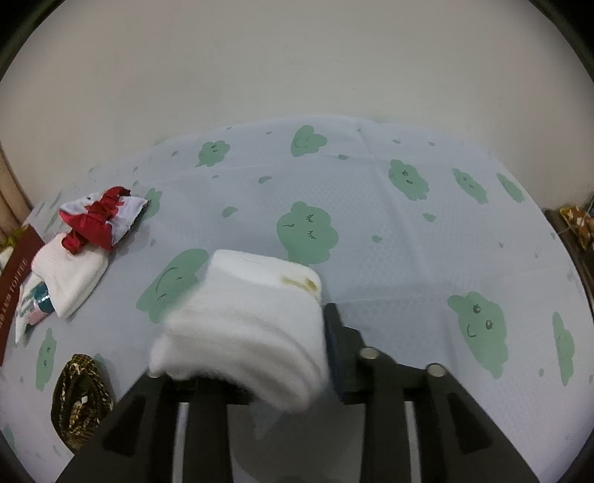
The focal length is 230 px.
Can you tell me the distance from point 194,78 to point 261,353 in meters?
0.383

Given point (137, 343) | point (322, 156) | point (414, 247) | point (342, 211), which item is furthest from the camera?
point (322, 156)

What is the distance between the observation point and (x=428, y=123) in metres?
0.283

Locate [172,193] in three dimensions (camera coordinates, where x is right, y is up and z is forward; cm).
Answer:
(-13.5, 6.7, 22.3)

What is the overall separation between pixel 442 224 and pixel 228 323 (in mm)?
186

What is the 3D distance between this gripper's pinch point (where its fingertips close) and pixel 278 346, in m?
0.055

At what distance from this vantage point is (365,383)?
0.225 feet

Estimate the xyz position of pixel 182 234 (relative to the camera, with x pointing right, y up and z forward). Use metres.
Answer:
(-0.096, 0.016, 0.180)

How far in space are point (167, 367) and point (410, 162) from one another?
0.946 feet

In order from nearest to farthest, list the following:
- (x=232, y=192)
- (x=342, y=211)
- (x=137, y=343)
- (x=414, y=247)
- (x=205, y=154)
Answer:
(x=137, y=343), (x=414, y=247), (x=342, y=211), (x=232, y=192), (x=205, y=154)

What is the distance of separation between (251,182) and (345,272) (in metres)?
0.132

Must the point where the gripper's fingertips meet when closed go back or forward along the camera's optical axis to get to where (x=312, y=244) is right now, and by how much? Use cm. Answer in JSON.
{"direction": "forward", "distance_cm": 3.5}

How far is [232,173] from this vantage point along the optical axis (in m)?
0.233

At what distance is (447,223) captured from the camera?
17.0 centimetres

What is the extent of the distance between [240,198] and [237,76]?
0.220 m

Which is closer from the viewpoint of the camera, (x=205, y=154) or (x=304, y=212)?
(x=304, y=212)

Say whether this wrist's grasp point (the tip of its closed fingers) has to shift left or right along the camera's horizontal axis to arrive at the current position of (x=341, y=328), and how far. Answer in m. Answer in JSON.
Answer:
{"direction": "right", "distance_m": 0.020}

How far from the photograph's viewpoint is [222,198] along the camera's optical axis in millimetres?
205

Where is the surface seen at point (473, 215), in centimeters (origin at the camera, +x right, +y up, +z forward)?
(17.7, 3.7, 17.6)

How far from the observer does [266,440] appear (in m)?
0.087

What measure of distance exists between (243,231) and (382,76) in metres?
0.300

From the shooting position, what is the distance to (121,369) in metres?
0.107

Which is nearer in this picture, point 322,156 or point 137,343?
point 137,343

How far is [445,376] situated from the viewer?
63 millimetres

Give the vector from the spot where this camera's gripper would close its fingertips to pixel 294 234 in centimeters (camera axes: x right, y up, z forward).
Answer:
(-0.1, 5.1, 4.2)

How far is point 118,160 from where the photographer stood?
1.080 feet
